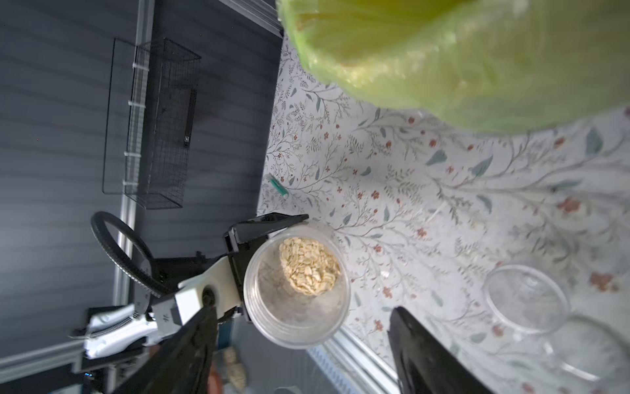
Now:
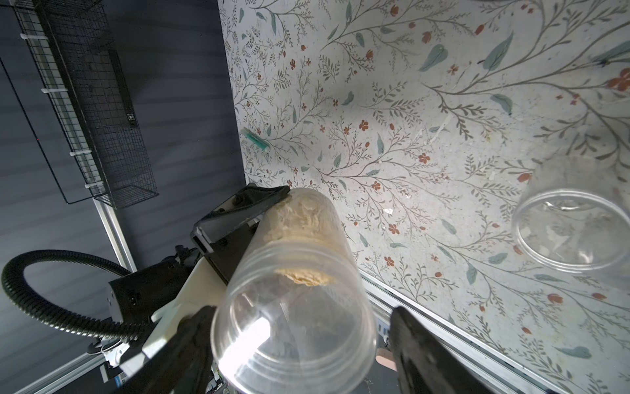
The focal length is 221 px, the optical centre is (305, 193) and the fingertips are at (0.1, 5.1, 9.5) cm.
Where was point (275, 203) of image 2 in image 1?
[295, 223]
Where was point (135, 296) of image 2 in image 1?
[163, 275]
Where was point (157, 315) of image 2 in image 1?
[183, 283]
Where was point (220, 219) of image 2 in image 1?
[251, 226]
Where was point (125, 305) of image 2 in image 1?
[156, 278]
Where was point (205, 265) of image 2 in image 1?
[226, 262]
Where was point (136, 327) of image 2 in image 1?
[165, 288]
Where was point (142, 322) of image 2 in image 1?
[169, 288]
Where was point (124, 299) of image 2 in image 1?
[156, 273]
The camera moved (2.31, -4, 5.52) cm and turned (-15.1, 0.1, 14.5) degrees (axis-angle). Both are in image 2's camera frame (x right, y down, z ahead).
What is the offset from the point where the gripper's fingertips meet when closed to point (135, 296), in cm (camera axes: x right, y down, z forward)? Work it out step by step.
Match in image 1: (163, 275)
Lens distortion: small
With the camera's turn undone = (163, 275) rotated by (15.1, -0.1, -14.5) degrees = (190, 244)
Disparity in x = 190 − 135 = 55 px
Pixels from centre = 190 − 305 = -115 px
Depth = (focal length × move right − pixels from centre × move ahead) / disparity = (221 × 2.31 − (-115) × 5.52) / 55 = (510.51 − (-634.8)) / 55 = 1145.31 / 55 = 20.8 cm
Right of the camera ≈ -16.0 cm
Down from the camera ≈ 9.1 cm
From the fingertips = (right, down, depth) − fingertips = (-16.0, 9.1, 20.8) − (0.1, 5.1, 9.5) = (-16.1, 4.0, 11.3) cm
Would the fingertips close on that exact spot? no
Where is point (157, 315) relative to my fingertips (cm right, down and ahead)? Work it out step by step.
Match in image 1: (183, 283)
Lens distortion: small
With the camera's turn undone = (183, 283) rotated by (15.1, -0.1, -14.5) degrees = (210, 246)
Disparity in y = 246 − 315 = -69 px
Pixels from centre = 246 − 193 = 53 px
Depth = (focal length × move down − pixels from centre × move ahead) / disparity = (221 × (-4) − 53 × 5.52) / (-69) = (-884 − 292.56) / (-69) = -1176.56 / (-69) = 17.1 cm
Right of the camera ≈ -11.4 cm
Down from the camera ≈ 8.8 cm
From the fingertips = (right, down, depth) − fingertips = (-11.4, 8.8, 17.1) − (0.1, 5.1, 9.5) = (-11.5, 3.7, 7.6) cm
Would the fingertips close on that exact spot? no
